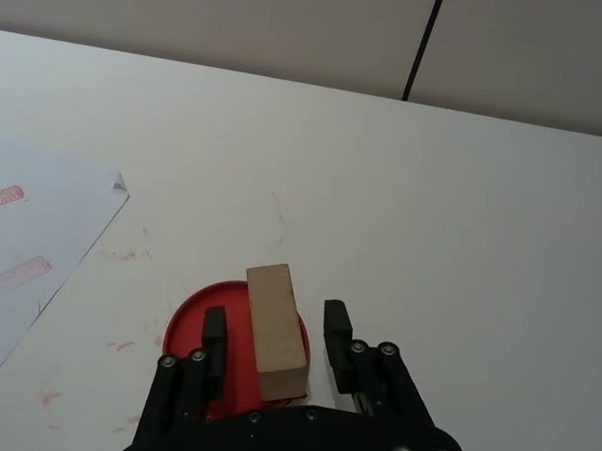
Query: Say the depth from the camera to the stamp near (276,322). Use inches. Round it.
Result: 6in
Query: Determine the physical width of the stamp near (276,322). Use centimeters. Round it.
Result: 2cm
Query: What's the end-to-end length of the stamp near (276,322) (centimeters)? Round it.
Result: 5cm
